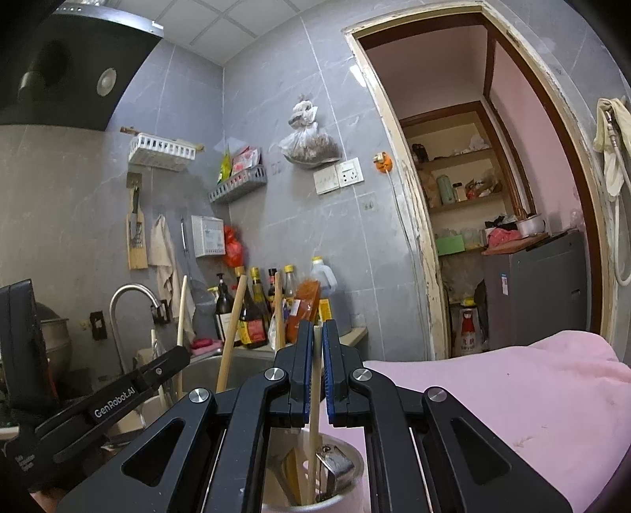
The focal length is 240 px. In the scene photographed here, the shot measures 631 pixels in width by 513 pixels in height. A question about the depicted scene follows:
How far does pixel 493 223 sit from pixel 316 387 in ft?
6.56

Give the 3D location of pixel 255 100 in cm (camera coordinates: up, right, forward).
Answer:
(79.1, -28.0, 95.7)

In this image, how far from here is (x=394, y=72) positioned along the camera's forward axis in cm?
143.6

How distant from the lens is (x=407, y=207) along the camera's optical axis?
26.93 inches

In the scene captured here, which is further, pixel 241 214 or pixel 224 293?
pixel 241 214

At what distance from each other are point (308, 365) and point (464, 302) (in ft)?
6.32

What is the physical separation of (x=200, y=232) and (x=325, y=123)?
0.61m

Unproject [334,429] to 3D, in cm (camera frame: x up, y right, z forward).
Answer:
(-21.6, 2.8, 26.2)

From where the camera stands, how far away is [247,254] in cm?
101.0

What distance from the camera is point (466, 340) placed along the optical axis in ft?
4.40

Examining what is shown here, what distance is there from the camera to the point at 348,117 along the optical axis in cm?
74.7

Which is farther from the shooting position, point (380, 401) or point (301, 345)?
point (301, 345)

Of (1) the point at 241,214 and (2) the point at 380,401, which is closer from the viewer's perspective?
(2) the point at 380,401

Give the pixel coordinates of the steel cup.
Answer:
(350, 495)

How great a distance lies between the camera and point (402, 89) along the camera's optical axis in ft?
5.39

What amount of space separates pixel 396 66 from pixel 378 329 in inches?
76.05

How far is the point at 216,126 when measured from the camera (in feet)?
3.39

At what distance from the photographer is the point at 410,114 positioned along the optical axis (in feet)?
5.56
